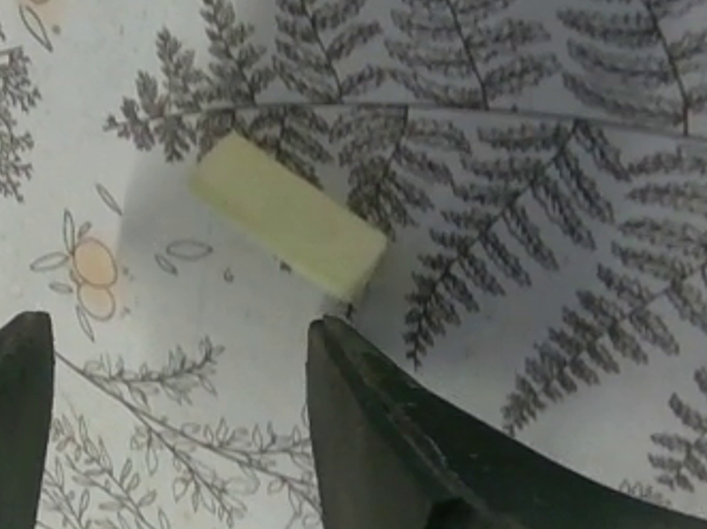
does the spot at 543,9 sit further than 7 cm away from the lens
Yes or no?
yes
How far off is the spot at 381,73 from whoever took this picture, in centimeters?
13.5
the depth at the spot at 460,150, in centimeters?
13.5
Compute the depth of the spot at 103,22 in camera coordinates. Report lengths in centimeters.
15.0
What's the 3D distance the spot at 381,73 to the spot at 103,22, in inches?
2.0
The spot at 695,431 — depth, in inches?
5.4
